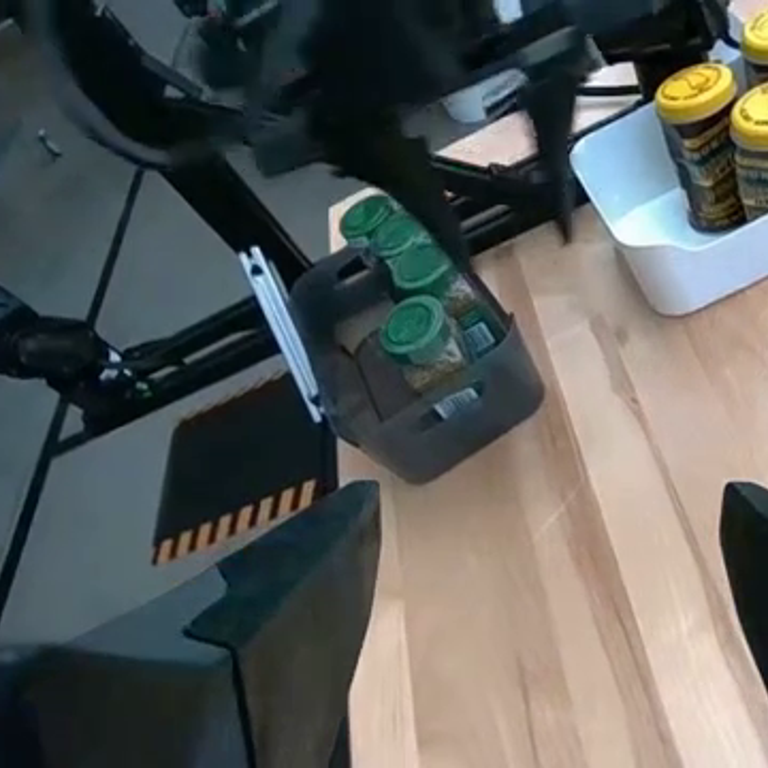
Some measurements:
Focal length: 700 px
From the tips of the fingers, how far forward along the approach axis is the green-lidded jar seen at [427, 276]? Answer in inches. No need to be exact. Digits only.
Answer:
13
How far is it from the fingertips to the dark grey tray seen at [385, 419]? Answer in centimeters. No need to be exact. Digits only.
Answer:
34
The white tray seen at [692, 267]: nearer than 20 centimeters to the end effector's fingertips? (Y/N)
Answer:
N
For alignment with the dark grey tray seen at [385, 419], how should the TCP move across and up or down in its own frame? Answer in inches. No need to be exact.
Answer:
3 left; 5 down
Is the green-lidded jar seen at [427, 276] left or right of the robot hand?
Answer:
left
